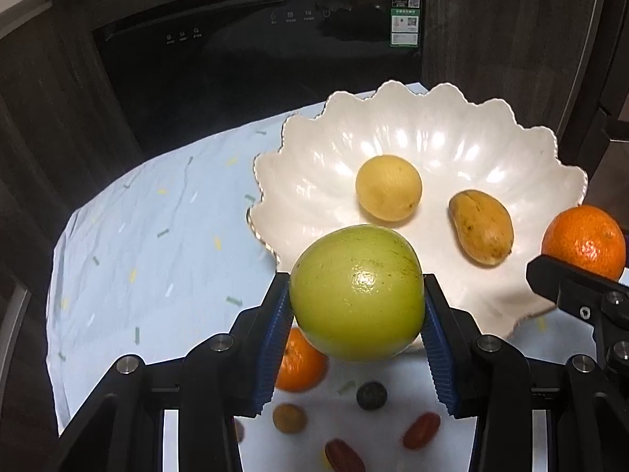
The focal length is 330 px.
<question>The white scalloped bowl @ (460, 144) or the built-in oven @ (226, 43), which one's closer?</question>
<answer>The white scalloped bowl.</answer>
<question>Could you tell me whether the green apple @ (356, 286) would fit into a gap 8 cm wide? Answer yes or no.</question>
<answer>Yes.</answer>
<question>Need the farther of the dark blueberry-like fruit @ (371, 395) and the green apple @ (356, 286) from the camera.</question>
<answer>The dark blueberry-like fruit.</answer>
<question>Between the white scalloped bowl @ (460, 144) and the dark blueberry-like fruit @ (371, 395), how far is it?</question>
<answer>26.2 cm.</answer>
